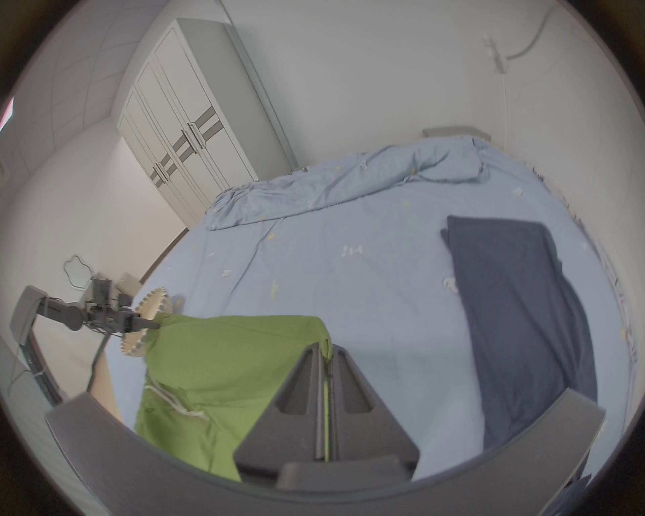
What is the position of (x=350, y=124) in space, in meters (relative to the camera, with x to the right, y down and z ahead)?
(0.224, -1.056, 1.157)

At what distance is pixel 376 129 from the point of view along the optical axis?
1129mm

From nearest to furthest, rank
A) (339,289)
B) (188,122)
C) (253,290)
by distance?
(339,289)
(253,290)
(188,122)

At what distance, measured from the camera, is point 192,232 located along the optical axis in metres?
1.03

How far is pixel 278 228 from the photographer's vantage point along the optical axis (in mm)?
594

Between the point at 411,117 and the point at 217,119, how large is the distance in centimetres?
137.8

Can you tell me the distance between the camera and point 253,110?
1.07m

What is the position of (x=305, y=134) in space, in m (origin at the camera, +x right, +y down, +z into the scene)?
(-0.138, -1.068, 1.306)

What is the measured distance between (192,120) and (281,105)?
2.352 ft

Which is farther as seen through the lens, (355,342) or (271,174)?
(271,174)

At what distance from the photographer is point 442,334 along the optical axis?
21.5cm

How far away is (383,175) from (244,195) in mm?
765

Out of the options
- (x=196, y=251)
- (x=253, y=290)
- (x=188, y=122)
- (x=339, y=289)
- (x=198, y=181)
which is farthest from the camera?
(x=198, y=181)

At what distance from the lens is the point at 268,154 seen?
4.166 ft

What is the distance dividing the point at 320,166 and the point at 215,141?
92.1 centimetres

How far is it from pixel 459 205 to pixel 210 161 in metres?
1.62

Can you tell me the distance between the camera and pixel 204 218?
1.16 metres

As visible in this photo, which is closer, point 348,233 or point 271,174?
point 348,233

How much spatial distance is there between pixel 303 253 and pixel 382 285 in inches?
8.80

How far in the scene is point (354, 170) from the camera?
574mm

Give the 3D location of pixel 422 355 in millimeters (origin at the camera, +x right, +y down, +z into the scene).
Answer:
(143, 139, 207)

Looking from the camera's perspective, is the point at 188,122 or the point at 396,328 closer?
the point at 396,328

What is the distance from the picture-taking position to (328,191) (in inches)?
23.04
